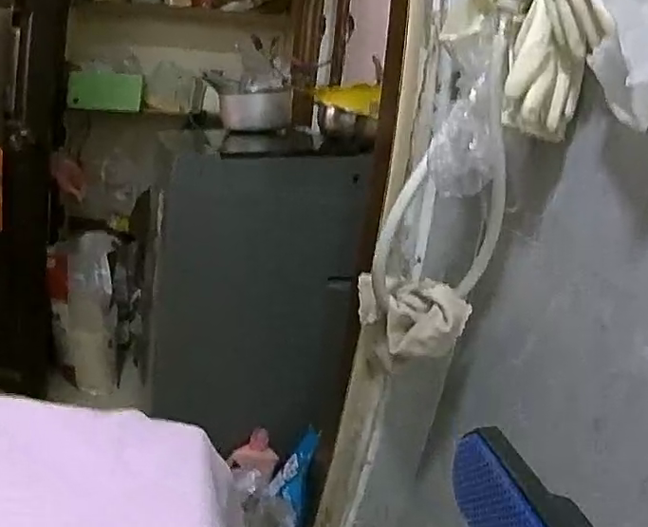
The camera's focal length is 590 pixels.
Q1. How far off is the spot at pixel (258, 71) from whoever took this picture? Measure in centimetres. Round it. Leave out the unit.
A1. 205

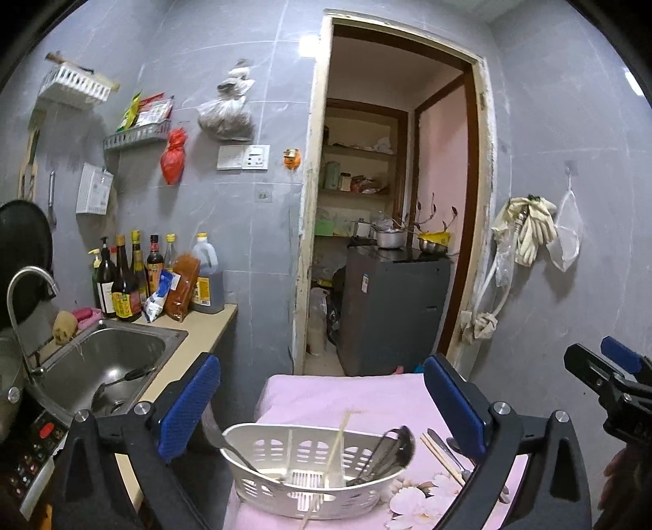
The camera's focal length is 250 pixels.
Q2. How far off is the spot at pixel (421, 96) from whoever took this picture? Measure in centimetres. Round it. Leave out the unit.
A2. 148

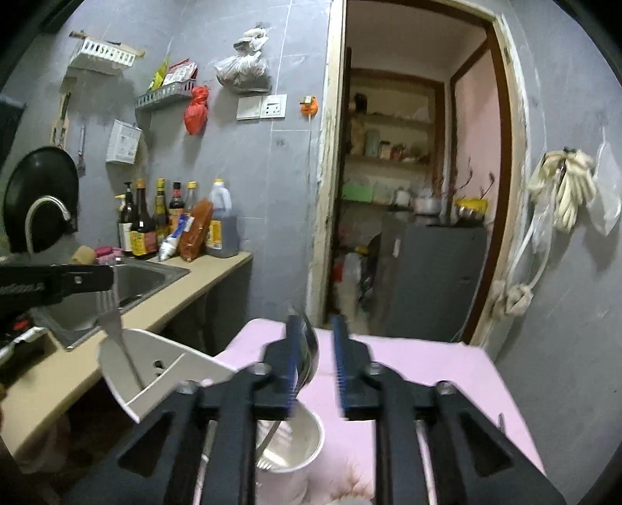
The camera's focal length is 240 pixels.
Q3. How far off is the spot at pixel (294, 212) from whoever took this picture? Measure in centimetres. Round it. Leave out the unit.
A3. 75

